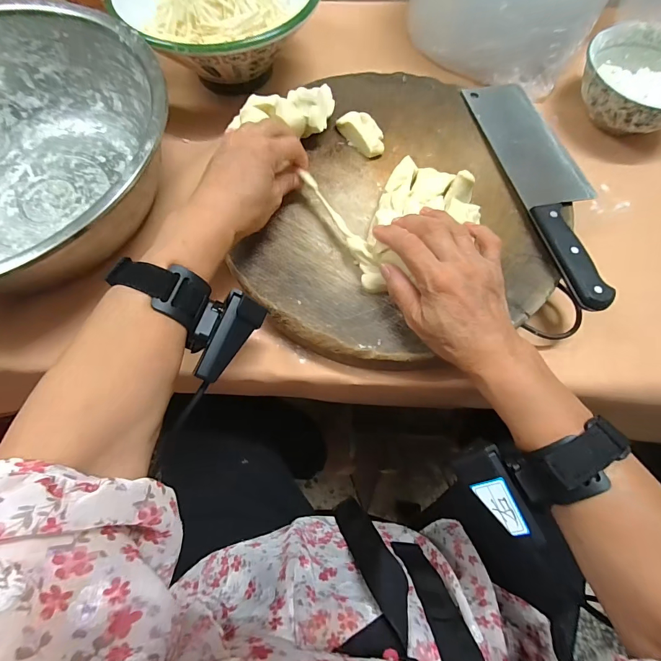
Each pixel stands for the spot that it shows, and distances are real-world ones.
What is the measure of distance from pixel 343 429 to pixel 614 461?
0.61 meters

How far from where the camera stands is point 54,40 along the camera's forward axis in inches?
15.68

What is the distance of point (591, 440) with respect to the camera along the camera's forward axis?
228 millimetres

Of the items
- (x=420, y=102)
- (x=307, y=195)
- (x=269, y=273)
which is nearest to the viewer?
(x=269, y=273)

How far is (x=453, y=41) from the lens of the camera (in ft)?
1.47

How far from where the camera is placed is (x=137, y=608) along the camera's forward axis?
15.8cm

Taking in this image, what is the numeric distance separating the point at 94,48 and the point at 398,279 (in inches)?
16.70

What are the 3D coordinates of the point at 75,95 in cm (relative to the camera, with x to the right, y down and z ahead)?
(-31.3, -28.8, 43.8)

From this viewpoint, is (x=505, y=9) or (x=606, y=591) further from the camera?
(x=505, y=9)

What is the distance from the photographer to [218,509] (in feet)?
1.37

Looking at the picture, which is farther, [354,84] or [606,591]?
[354,84]

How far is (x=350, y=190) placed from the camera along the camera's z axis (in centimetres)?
37.1

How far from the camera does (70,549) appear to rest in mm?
156

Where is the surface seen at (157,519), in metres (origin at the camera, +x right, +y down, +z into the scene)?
(-0.091, 0.100, 0.188)

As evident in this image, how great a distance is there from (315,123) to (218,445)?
1.258ft

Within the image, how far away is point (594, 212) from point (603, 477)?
12.82 inches

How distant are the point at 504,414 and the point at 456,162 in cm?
26.9

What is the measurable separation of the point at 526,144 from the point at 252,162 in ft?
1.00

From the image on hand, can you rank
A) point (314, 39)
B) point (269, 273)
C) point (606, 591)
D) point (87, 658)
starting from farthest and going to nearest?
point (314, 39) → point (269, 273) → point (606, 591) → point (87, 658)

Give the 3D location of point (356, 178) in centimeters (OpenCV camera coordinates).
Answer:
(2.8, -16.0, 37.7)

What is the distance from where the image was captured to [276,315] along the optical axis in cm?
32.4

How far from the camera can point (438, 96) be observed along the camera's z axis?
41.7cm

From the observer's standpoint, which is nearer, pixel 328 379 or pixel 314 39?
pixel 328 379
